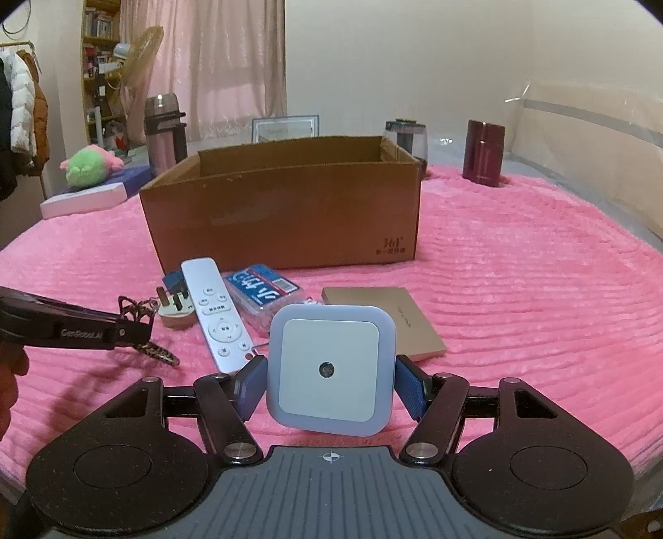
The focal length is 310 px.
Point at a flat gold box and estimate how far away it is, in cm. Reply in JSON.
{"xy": [404, 323], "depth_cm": 26.3}
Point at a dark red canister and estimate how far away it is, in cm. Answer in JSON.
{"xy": [485, 154], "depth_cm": 70.6}
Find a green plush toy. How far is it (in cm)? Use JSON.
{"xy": [89, 166], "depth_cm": 66.6}
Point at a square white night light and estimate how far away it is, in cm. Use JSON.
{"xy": [330, 367], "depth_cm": 13.1}
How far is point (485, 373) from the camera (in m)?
0.236
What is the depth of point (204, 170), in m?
0.497
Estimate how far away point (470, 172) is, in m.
0.757
